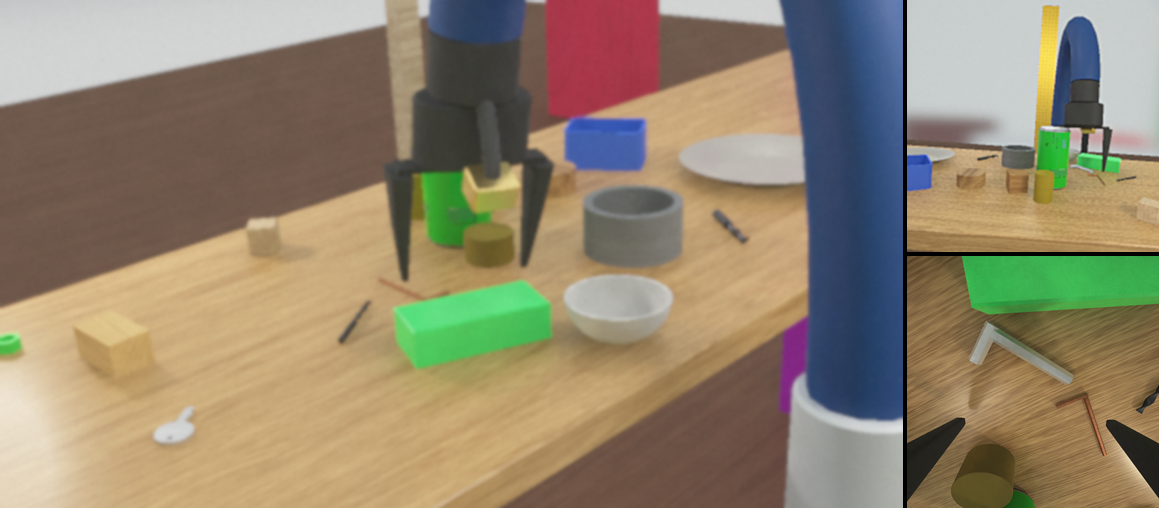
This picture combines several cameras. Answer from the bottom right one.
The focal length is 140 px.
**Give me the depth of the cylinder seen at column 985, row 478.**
103mm

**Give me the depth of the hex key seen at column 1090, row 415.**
116mm

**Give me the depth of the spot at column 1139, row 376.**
110mm

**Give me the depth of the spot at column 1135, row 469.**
146mm

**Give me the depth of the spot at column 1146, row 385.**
113mm

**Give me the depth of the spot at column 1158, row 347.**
102mm

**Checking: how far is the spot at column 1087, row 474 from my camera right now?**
146mm

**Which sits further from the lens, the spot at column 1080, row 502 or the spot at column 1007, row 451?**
The spot at column 1080, row 502

